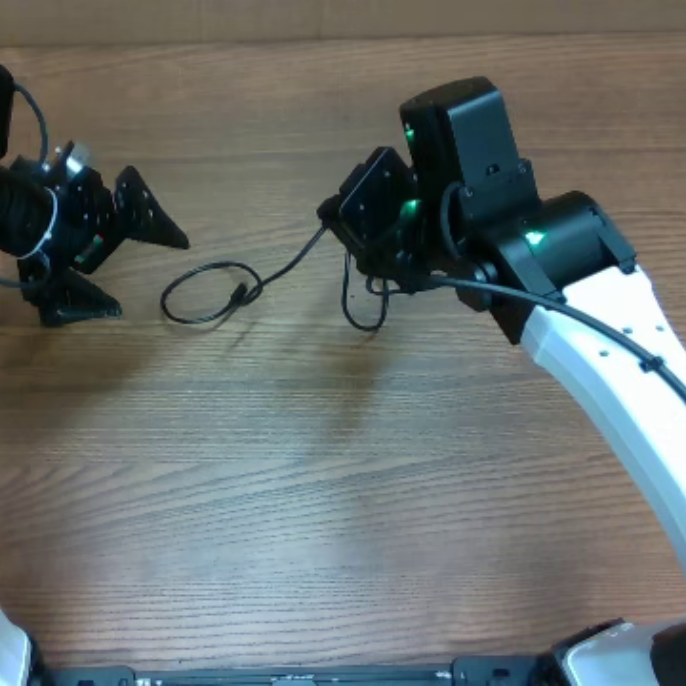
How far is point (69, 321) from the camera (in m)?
0.72
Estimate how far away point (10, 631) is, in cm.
66.5
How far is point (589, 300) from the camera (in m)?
0.47
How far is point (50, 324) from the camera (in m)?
0.70
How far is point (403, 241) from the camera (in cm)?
61.6
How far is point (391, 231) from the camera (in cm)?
62.5
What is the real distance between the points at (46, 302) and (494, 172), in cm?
36.8
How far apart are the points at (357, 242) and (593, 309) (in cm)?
21.6
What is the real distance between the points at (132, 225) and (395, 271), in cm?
20.2
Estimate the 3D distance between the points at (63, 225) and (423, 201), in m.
0.26
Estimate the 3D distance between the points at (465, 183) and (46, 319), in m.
0.35
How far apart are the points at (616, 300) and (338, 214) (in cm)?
21.9
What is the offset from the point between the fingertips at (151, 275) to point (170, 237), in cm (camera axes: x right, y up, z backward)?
2.1, 2.6, 5.2
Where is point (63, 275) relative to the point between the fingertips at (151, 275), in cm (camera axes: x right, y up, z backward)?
-7.4, 0.0, 0.3
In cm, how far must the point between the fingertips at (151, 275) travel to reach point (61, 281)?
7.7
